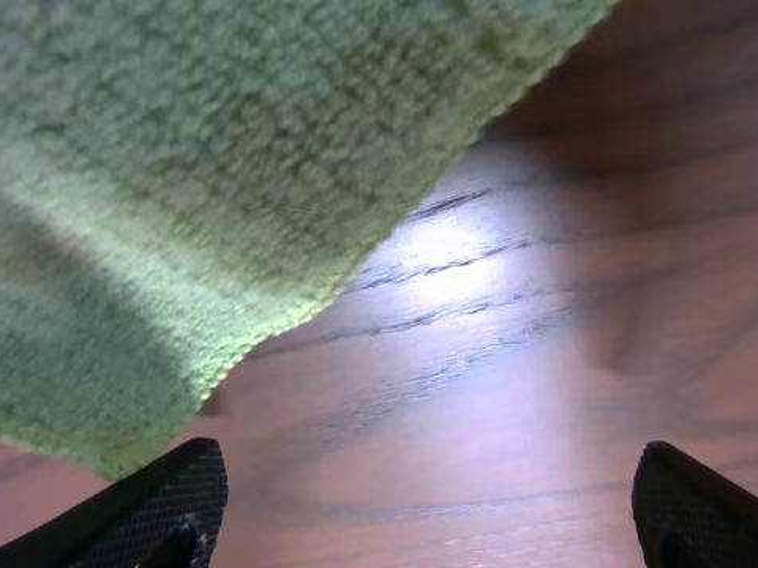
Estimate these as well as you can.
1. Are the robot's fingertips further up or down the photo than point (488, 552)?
up
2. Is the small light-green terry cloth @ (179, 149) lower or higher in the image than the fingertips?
higher
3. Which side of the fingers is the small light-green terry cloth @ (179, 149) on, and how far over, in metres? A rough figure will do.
left by 0.03
